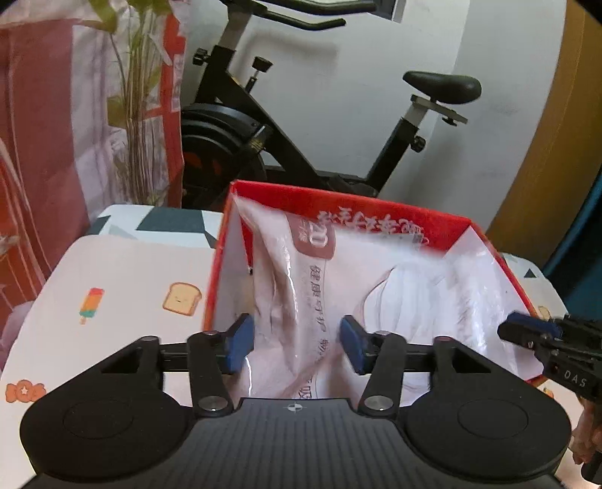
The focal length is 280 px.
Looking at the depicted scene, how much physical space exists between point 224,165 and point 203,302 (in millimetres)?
590

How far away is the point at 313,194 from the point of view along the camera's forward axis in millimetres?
277

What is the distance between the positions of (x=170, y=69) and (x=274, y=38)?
506mm

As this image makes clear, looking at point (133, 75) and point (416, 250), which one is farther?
point (133, 75)

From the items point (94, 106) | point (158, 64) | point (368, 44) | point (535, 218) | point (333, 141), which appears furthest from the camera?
point (333, 141)

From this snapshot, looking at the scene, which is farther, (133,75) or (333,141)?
(333,141)

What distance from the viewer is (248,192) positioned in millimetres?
268

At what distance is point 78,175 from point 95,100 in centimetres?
11.2

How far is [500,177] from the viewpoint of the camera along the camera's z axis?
0.613m

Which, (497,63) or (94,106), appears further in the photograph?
(497,63)

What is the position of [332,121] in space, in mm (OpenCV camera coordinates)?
(138, -493, 970)

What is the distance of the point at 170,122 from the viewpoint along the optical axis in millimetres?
555

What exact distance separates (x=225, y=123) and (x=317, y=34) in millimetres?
489

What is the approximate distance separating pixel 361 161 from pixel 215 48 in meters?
0.709

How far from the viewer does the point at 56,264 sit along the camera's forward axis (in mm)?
278

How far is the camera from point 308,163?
81.5 cm

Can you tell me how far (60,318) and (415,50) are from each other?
1.222 meters

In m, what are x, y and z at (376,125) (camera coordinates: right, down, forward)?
(0.309, -0.492, 0.976)

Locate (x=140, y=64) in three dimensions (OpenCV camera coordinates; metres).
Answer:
(-0.270, -0.327, 0.351)

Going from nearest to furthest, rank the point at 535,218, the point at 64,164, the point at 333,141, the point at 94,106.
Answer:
the point at 64,164 → the point at 94,106 → the point at 535,218 → the point at 333,141

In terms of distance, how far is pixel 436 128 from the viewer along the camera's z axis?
0.964 m

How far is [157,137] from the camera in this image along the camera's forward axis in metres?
0.508

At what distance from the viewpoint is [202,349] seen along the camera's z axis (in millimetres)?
85
